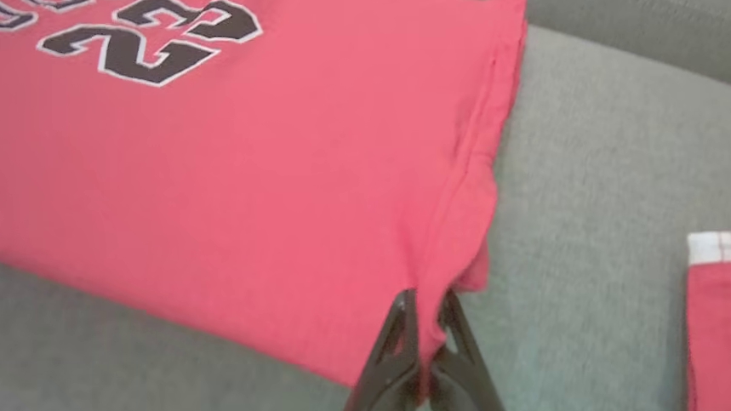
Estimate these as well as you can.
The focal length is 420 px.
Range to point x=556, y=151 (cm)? Approx. 21.0 cm
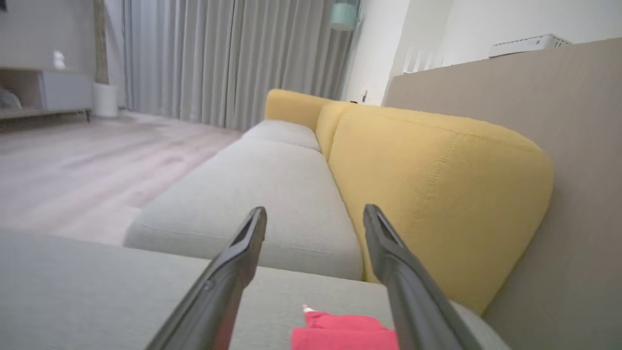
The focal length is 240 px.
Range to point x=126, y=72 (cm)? Approx. 310.5 cm
